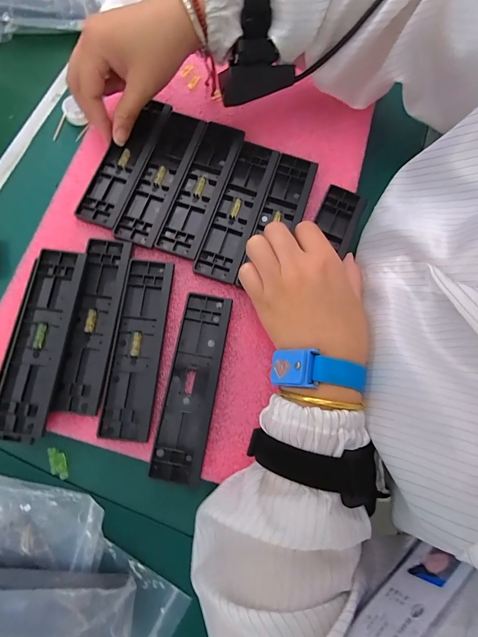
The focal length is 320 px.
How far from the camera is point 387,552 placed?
0.791 feet

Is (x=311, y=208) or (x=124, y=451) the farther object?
(x=311, y=208)

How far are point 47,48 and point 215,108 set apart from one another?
26.5 centimetres

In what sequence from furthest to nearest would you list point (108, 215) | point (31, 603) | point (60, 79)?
point (60, 79)
point (108, 215)
point (31, 603)

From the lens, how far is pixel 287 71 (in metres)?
0.312

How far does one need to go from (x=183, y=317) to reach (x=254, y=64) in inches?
9.62

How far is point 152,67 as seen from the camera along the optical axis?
0.289 meters

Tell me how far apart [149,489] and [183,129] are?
1.193 feet

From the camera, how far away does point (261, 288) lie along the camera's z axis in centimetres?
26.2

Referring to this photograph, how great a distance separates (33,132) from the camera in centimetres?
36.4

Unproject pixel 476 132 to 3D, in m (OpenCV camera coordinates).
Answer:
(0.165, -0.129, 0.231)

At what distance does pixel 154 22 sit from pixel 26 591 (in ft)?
1.508

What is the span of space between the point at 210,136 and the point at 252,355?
23.9 cm

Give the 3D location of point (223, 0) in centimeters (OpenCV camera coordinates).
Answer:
(-1.4, -26.8, 27.1)

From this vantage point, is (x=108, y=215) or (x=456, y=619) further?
(x=108, y=215)

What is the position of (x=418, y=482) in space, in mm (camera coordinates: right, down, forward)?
(101, 92, 185)

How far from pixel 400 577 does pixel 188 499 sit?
16.4cm

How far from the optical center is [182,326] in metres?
0.290

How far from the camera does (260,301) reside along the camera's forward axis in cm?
26.5

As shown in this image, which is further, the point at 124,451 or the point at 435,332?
the point at 124,451

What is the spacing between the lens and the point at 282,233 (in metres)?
0.267

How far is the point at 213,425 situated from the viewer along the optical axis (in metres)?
0.273

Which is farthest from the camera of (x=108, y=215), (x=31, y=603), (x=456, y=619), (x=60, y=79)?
(x=60, y=79)
